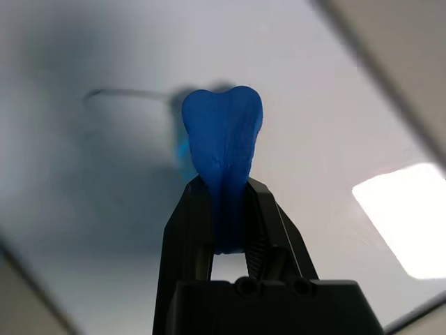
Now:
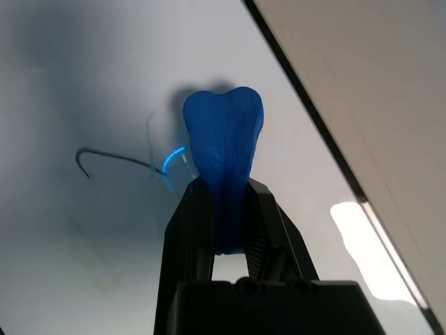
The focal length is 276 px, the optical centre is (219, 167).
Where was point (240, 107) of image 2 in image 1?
moved
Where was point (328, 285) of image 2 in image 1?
on the gripper
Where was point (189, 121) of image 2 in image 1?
on the gripper
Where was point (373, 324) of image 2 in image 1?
on the gripper
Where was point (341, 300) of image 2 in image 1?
on the gripper
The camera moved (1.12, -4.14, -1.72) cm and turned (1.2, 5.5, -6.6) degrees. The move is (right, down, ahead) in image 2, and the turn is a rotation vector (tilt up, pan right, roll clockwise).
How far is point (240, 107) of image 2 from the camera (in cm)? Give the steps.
Match in image 1: it moved, so can't triangulate
Depth by eye ≈ 12.4 cm
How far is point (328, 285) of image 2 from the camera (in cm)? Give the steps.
Match in image 1: it moves with the camera, so can't triangulate
Depth by eye ≈ 6.6 cm
